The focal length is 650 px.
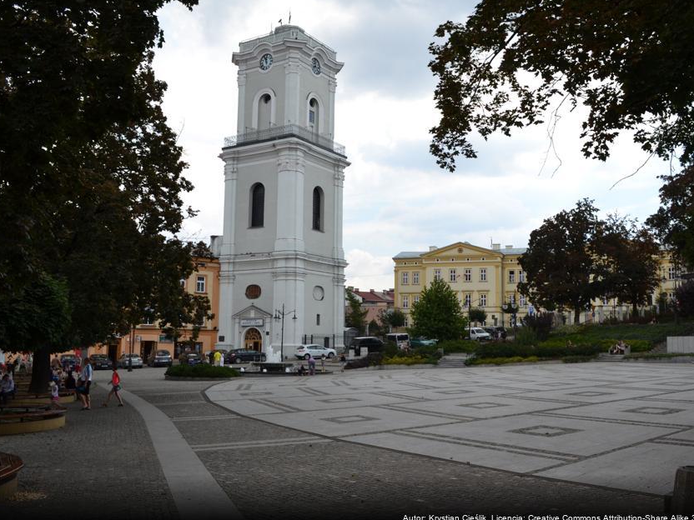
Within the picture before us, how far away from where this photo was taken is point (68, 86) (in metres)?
7.80

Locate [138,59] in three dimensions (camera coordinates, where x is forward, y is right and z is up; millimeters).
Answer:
(9238, -2942, 2828)

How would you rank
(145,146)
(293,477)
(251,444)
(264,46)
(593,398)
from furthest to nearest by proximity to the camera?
(264,46), (145,146), (593,398), (251,444), (293,477)

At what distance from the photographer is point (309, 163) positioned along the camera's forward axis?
2456 inches

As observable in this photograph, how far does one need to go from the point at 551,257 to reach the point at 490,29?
54.3 m

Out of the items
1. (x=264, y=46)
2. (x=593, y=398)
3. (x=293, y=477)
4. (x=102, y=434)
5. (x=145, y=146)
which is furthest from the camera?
(x=264, y=46)

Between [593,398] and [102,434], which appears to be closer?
[102,434]

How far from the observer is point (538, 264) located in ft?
201

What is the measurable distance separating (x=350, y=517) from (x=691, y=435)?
7.50 meters

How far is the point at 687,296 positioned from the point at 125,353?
50694 mm

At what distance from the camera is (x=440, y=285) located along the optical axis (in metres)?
62.1

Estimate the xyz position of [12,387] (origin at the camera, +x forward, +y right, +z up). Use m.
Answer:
(19.51, -9.87, -3.79)

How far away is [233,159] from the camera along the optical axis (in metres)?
63.7

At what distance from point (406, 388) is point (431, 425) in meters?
10.6

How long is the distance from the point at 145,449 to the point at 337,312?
5305 cm

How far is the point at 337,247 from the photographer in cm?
6558

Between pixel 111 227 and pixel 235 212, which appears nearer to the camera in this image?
pixel 111 227

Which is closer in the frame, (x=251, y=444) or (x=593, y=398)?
(x=251, y=444)

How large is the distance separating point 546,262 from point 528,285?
3.57m

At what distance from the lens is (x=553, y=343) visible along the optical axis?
146 feet

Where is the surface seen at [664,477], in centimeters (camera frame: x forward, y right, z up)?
(791, 395, -270)

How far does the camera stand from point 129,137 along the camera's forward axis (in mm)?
22204

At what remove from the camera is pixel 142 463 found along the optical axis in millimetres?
10169
